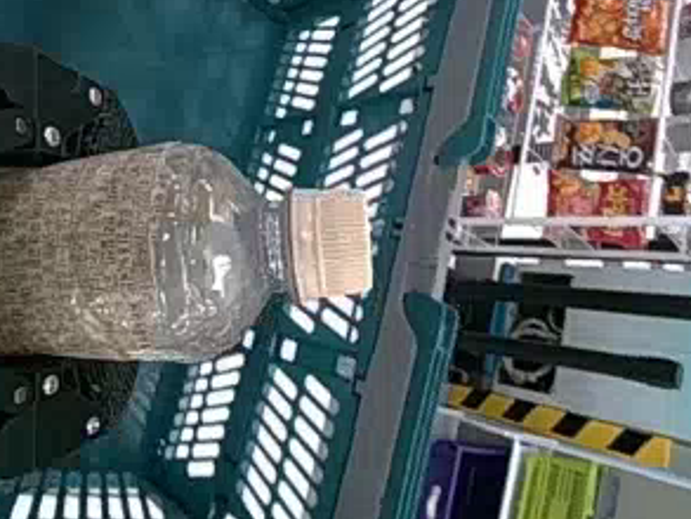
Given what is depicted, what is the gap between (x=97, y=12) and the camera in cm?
36.9

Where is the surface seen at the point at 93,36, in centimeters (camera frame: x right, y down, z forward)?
(-18.7, -16.5, 36.8)

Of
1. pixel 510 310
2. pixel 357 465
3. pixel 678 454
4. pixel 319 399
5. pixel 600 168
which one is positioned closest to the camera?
pixel 357 465

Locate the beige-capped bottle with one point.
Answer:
(53, 260)

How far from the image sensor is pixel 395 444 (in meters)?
0.261

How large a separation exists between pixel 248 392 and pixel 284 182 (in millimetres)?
162

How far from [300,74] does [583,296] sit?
101.2cm

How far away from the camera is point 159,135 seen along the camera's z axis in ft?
1.333

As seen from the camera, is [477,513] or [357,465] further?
[477,513]

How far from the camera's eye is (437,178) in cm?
29.7

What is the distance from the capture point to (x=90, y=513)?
31.5 cm

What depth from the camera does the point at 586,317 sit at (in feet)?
6.519

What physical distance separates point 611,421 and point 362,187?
179.5cm

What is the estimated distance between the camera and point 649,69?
4.173ft

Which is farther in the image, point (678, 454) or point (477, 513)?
point (477, 513)

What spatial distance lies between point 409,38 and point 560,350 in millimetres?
1299

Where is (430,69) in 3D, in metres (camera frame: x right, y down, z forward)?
(0.054, -0.122, 0.329)

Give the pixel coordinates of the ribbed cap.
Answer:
[331,246]

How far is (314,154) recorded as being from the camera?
382 mm
